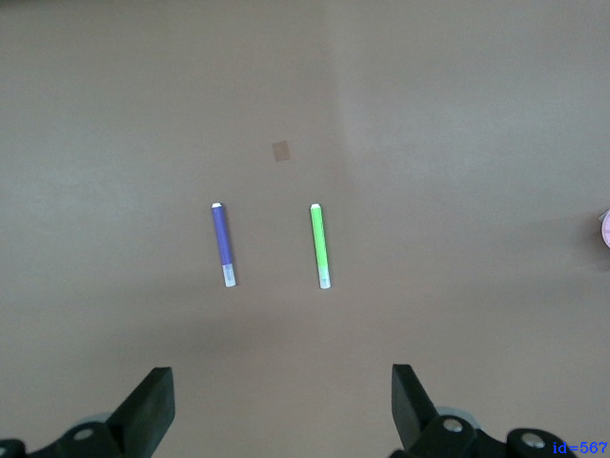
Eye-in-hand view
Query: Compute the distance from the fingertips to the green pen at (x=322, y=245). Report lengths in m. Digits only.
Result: 0.417
